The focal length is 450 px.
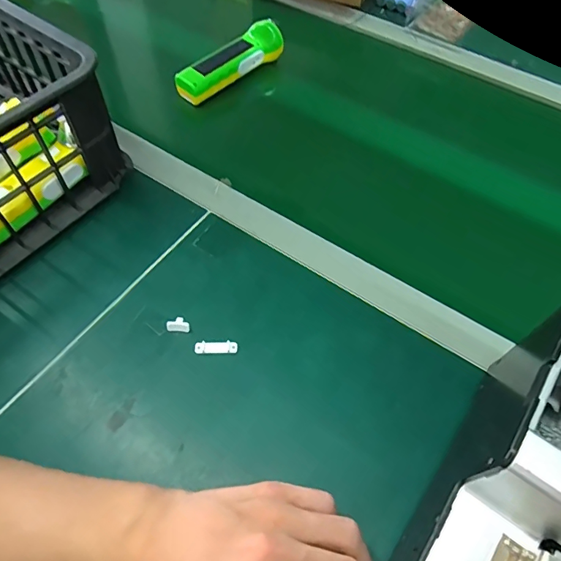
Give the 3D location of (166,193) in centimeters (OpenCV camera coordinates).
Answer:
(-12.3, -9.4, 48.2)

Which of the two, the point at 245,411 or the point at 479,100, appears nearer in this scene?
the point at 245,411

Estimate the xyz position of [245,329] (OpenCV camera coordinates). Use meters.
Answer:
(-0.033, 0.046, 0.413)

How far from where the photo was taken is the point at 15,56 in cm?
51.8

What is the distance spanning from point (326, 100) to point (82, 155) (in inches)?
27.11

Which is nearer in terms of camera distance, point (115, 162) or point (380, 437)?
point (380, 437)

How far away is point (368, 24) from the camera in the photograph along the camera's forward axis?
729 mm

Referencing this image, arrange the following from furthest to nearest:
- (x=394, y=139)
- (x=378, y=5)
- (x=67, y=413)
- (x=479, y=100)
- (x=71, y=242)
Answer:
(x=394, y=139) > (x=479, y=100) > (x=378, y=5) > (x=71, y=242) > (x=67, y=413)

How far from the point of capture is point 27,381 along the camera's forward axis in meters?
0.38

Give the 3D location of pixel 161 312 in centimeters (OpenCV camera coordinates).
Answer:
(-11.1, 2.9, 41.6)

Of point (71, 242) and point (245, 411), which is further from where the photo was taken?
point (71, 242)

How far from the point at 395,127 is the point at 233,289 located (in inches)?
30.83

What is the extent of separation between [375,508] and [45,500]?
232 millimetres

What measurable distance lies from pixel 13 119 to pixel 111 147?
12.6 centimetres

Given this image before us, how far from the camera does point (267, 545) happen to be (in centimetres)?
25.0

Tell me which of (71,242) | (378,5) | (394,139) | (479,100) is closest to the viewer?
(71,242)

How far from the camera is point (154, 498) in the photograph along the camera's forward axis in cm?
29.9

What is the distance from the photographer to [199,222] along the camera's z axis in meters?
0.47

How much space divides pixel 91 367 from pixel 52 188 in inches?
7.53

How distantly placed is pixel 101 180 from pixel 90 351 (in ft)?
0.65

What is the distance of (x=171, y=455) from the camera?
34.7 centimetres

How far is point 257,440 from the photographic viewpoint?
1.197 ft

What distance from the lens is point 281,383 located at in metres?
0.39
